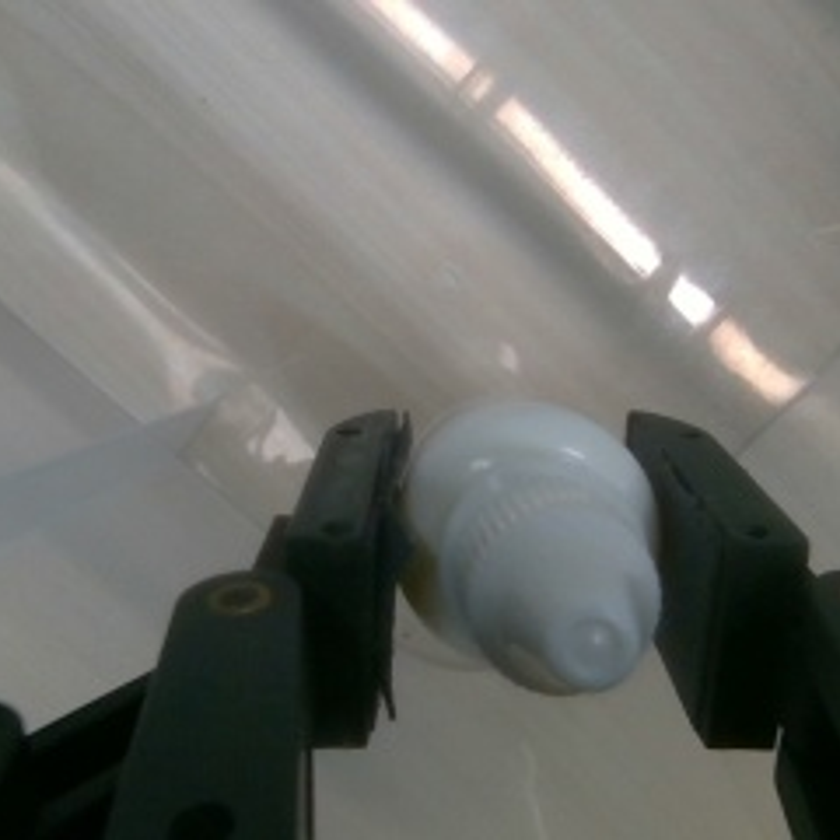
Query: how far away is the white bottle at <530, 512> from the camera in this shot
Round it. Reply in plain English.
Result: About 8 cm.
Query: Does the white bottle at <530, 512> fit in 1.3 cm of space side to side? Write 1 for yes and 0 for no.
Result: 0
